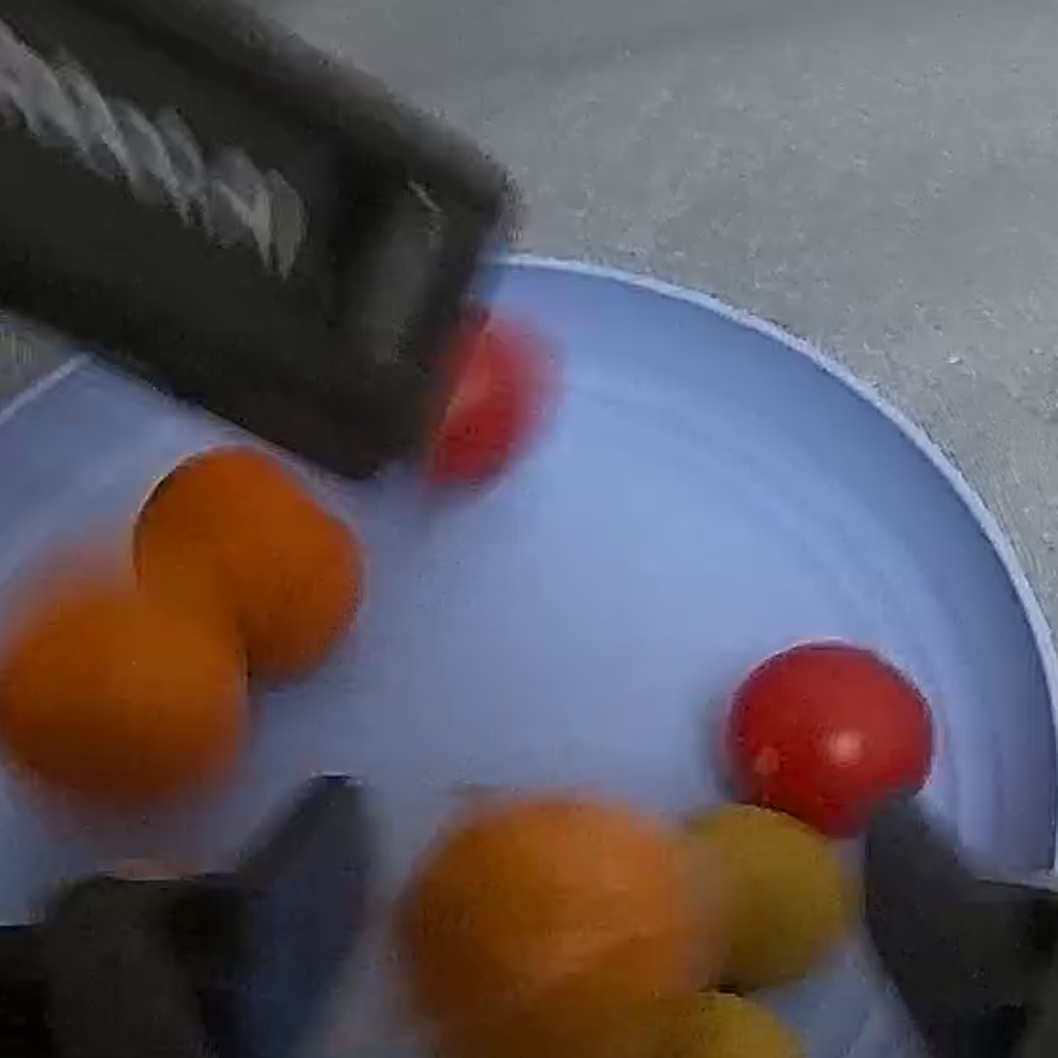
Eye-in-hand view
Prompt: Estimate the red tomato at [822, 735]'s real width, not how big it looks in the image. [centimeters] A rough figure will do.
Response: 3

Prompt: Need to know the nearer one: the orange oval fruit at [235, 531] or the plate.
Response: orange oval fruit

